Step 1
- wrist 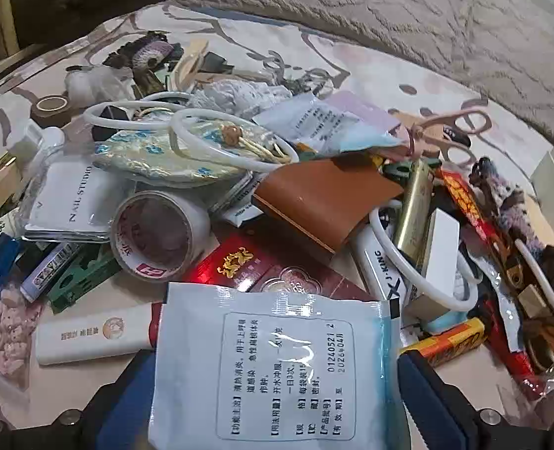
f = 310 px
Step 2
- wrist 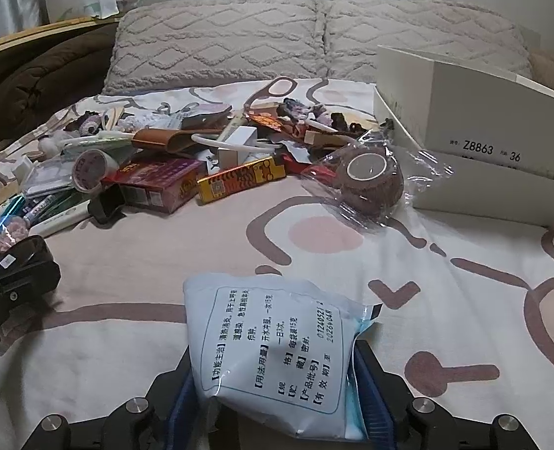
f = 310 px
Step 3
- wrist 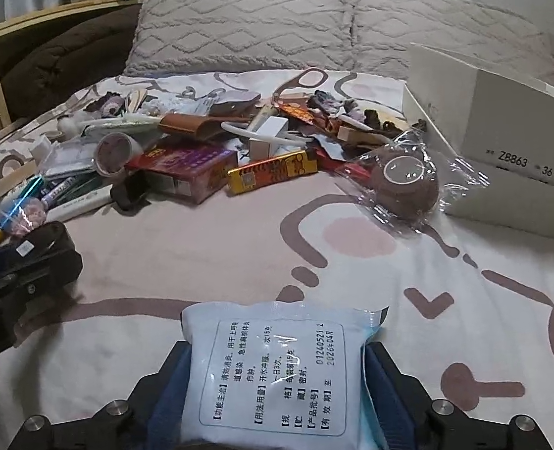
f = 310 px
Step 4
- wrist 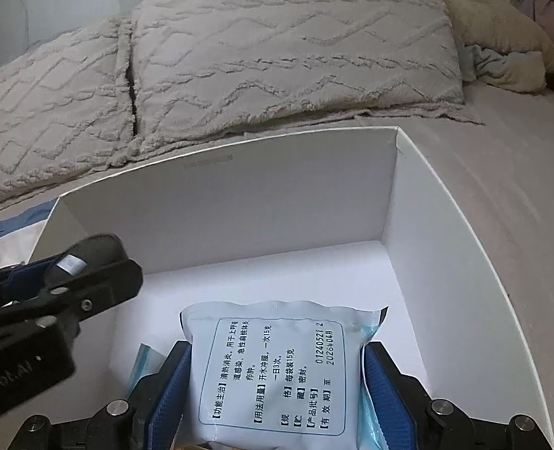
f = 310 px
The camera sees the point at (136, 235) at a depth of 24.0 centimetres.
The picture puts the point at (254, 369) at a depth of 9.5 centimetres.
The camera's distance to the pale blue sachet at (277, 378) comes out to 9.2 centimetres.
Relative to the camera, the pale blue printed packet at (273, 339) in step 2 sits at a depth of 9.3 centimetres.
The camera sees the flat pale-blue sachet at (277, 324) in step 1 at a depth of 10.7 centimetres.
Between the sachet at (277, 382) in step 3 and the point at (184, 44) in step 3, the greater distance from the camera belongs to the point at (184, 44) in step 3.
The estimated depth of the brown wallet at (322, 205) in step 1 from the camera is 13.4 centimetres.
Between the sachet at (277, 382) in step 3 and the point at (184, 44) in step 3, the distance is 88.8 centimetres.
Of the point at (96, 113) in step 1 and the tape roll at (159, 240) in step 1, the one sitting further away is the point at (96, 113) in step 1.
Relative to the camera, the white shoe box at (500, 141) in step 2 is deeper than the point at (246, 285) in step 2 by 6.5 centimetres.
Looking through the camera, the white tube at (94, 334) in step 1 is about 11.6 centimetres away.
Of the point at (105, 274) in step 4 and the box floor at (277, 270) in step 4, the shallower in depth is the point at (105, 274) in step 4.
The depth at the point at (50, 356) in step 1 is 10.6 centimetres.
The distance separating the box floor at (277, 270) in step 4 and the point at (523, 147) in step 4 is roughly 49.5 centimetres.
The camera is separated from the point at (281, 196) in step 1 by 13.3 centimetres.
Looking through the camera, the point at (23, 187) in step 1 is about 16.1 centimetres away.
